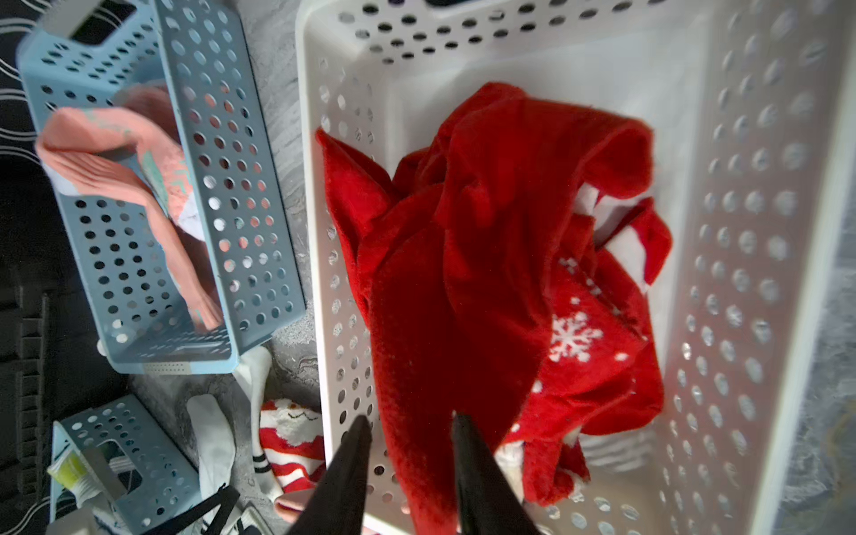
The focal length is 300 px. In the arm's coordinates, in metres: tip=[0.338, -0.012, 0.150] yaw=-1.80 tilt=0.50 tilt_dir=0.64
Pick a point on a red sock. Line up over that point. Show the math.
Red sock: pixel (462, 277)
Where the gripper would land: (489, 309)
Gap right in the picture: about 0.003 m
Gap up in the picture: about 0.040 m
Picture right, in the arm's axes = (cos(yaw), sin(yaw)) = (cos(-1.80), sin(-1.80)) = (-0.227, -0.974)
Picture up, in the arm's axes = (-sin(yaw), cos(yaw)) = (0.974, -0.227)
Move = gap right * picture right + gap up * picture up = 0.003 * (-0.227, -0.974) + 0.040 * (0.974, -0.227) = (0.038, -0.012) m
New position = tip + move = (0.338, -0.012) + (0.038, -0.012) = (0.376, -0.024) m
Length of the move = sqrt(0.038^2 + (-0.012)^2) = 0.040 m
Lined up before moving (within 0.02 m)? 0.040 >= 0.02, so no
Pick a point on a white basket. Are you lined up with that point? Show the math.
White basket: pixel (763, 232)
Where the gripper would land: (489, 309)
Gap right in the picture: about 0.111 m
Gap up in the picture: about 0.059 m
Picture right, in the arm's axes = (cos(yaw), sin(yaw)) = (cos(-1.80), sin(-1.80)) = (-0.227, -0.974)
Picture up, in the arm's axes = (-sin(yaw), cos(yaw)) = (0.974, -0.227)
Move = gap right * picture right + gap up * picture up = 0.111 * (-0.227, -0.974) + 0.059 * (0.974, -0.227) = (0.032, -0.122) m
New position = tip + move = (0.338, -0.012) + (0.032, -0.122) = (0.370, -0.134) m
Length of the move = sqrt(0.032^2 + (-0.122)^2) = 0.126 m
Lined up (within 0.02 m)? 0.126 >= 0.02, so no
